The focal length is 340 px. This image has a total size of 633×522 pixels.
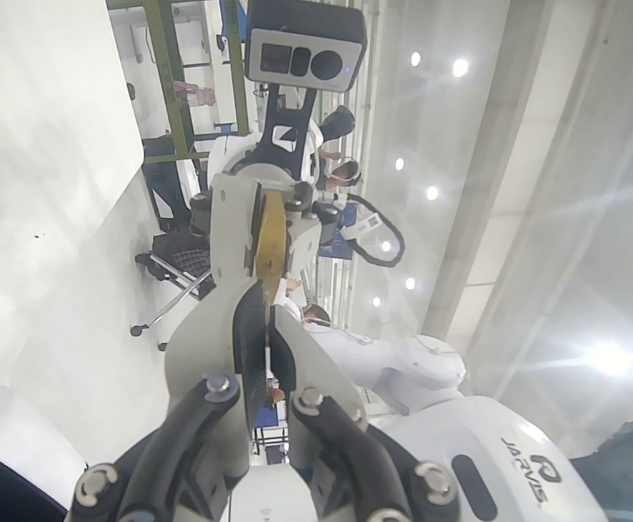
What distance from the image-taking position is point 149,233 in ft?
7.808

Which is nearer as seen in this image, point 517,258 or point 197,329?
point 197,329

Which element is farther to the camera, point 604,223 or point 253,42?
point 604,223

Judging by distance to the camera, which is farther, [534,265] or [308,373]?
[534,265]

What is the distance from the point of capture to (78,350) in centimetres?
127.7

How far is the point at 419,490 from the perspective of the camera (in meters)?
0.067

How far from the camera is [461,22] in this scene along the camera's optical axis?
4.568m

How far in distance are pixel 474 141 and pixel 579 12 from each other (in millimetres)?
1536

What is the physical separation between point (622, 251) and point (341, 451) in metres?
4.487

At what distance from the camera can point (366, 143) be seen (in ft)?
19.276

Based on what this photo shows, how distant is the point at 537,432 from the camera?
1.338ft

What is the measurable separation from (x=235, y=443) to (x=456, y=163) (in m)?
5.306

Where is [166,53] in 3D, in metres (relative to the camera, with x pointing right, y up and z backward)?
(-0.653, 0.905, -1.519)

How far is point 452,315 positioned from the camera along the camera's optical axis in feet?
17.327

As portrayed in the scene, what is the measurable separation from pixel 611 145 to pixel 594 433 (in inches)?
118.50

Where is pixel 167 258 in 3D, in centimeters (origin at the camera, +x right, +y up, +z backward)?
(-93.6, 2.5, -208.7)

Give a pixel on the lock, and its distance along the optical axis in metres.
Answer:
[271, 237], 0.142 metres

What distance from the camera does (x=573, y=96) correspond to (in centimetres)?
374.4
